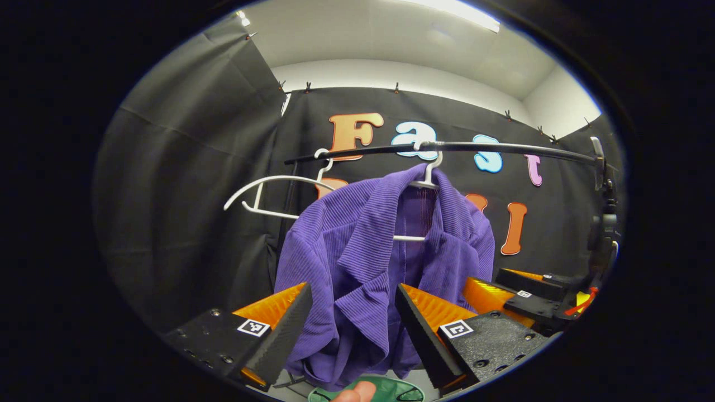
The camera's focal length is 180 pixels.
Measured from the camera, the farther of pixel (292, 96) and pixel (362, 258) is pixel (292, 96).
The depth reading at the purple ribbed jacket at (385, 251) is 20.4cm.
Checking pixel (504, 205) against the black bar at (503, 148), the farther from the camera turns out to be pixel (504, 205).
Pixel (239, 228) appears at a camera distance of 63.4cm.
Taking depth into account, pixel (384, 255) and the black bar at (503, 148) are 26.2cm apart.
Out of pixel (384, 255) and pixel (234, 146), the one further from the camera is pixel (234, 146).
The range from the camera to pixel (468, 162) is 69.8cm.
